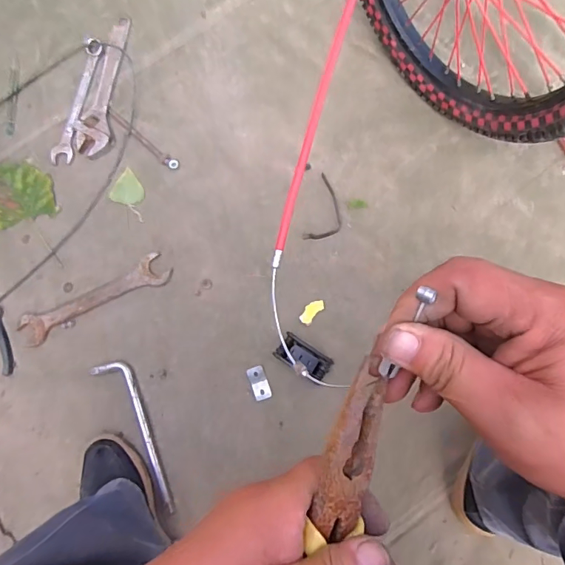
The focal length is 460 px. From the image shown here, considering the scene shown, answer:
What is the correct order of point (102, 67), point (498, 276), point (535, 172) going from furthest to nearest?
point (102, 67) → point (535, 172) → point (498, 276)

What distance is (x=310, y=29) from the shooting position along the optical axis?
82.0cm

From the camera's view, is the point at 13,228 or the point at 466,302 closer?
the point at 466,302

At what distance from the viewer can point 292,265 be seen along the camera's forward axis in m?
0.741

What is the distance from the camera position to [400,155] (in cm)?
76.6

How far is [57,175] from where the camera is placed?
2.622 feet

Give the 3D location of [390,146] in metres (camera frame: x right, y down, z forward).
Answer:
(0.183, -0.230, 0.769)

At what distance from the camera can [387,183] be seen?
2.477ft

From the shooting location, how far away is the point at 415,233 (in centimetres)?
74.6

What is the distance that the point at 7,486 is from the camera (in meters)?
0.727

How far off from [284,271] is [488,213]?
1.141 ft

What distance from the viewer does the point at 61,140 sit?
31.69 inches

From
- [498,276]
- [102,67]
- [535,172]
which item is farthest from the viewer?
[102,67]

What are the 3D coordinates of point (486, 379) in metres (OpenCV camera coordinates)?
(0.082, 0.039, 0.184)

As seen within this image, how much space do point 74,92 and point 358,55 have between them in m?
0.514

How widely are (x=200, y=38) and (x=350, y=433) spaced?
2.680ft

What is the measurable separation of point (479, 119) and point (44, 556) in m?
0.768

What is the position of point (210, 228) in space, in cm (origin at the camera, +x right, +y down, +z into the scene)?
(-12.2, -9.1, 77.1)

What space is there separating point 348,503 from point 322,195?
1.921 feet

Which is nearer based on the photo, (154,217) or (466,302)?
(466,302)

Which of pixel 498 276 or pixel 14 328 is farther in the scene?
pixel 14 328

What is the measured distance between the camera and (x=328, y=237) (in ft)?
2.458

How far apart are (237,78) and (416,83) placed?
31.0cm
